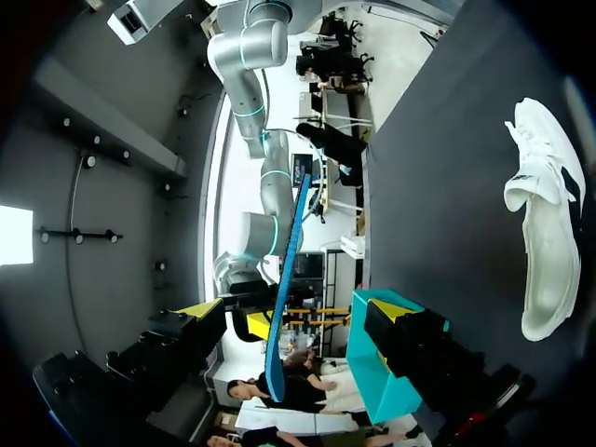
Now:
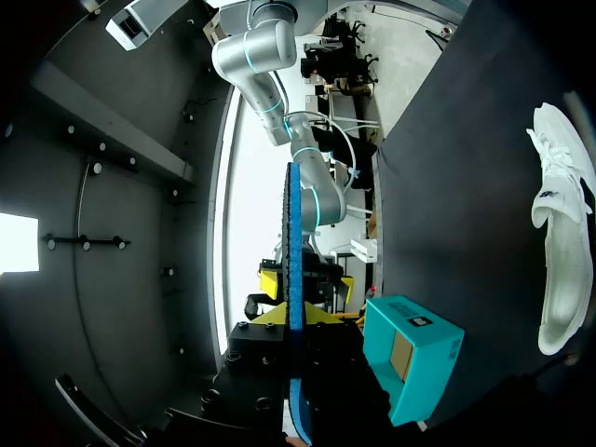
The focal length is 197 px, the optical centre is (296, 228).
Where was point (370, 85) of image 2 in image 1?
[364, 84]
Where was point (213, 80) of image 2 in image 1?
[208, 75]
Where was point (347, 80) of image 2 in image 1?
[342, 78]
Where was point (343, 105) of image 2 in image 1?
[336, 103]
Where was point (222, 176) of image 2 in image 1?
[214, 171]
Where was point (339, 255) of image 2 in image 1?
[329, 251]
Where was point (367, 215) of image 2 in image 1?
[357, 212]
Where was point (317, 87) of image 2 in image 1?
[311, 84]
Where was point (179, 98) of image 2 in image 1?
[173, 92]
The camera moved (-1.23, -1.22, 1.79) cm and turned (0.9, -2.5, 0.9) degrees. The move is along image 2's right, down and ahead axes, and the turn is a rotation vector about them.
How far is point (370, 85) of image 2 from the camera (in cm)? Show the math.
Same point in image 1: (364, 84)
Lens distortion: too large to triangulate
Depth by eye ≈ 243.9 cm
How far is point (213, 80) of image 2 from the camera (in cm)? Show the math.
Same point in image 1: (208, 75)
Lens distortion: too large to triangulate
Depth by eye ≈ 305.8 cm
